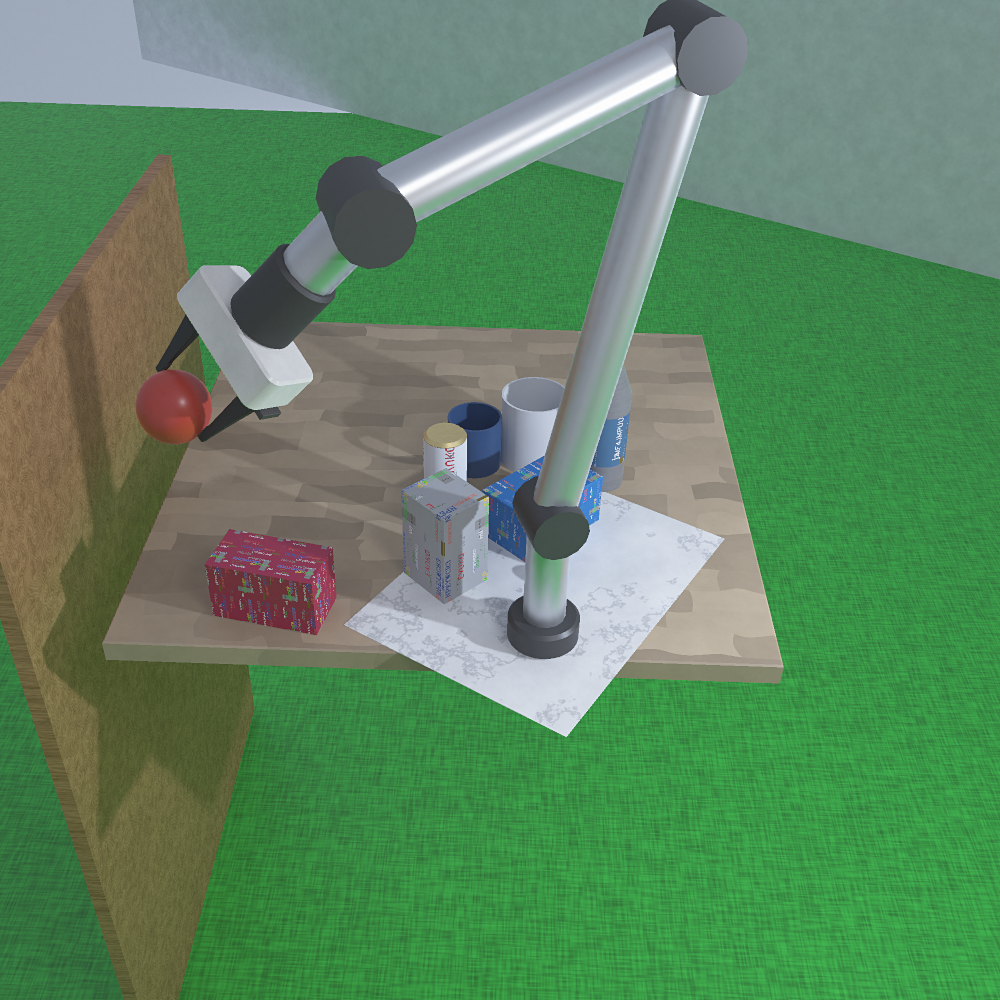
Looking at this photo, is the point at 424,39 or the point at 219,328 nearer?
the point at 219,328

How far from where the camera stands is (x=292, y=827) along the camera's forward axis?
220.1 centimetres

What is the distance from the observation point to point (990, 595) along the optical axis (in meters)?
2.802

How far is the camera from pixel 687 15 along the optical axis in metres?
0.898

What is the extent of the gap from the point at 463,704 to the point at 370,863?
0.439m

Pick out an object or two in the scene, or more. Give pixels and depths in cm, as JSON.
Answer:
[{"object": "mug", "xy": [525, 425], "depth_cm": 148.6}]

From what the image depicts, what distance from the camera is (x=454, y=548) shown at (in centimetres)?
128.3

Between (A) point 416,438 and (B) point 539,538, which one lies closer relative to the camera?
(B) point 539,538

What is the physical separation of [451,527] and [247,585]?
0.770 ft

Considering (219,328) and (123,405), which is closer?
(219,328)

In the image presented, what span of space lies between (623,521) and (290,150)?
4150 millimetres

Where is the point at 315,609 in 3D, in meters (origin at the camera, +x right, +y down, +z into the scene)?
(-0.205, 0.121, 1.256)

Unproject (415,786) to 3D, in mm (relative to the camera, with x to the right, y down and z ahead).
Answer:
(-171, 579, 2288)

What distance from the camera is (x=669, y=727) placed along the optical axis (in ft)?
7.975

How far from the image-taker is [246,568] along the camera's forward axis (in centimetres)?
124.6

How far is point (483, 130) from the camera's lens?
2.794ft

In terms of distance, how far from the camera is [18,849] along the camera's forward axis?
2145 millimetres

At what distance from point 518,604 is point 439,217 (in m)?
3.532
